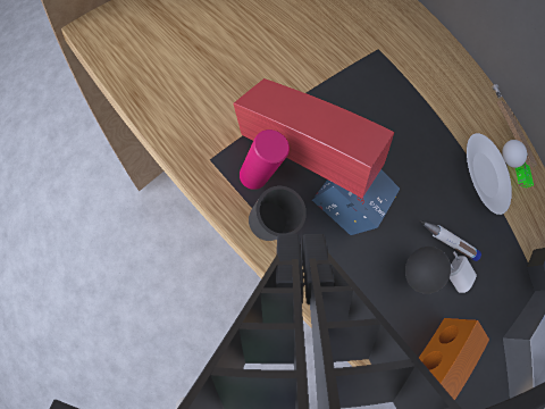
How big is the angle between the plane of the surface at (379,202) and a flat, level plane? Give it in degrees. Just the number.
0
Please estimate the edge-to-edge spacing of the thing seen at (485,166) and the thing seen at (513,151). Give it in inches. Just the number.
0.5
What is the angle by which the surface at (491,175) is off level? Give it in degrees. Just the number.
1
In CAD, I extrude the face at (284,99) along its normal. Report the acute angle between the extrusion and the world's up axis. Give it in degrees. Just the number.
27
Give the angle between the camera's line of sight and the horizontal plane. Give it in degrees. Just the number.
70
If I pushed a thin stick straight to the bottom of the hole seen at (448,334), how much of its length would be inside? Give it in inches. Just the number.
1.0
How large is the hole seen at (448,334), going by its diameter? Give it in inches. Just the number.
1.2
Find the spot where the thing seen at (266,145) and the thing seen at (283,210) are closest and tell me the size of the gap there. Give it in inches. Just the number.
0.5
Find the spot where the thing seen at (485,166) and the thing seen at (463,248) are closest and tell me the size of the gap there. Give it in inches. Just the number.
3.0
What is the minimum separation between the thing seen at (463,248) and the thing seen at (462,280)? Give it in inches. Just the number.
0.3
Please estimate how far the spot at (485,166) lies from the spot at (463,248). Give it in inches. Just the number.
7.5
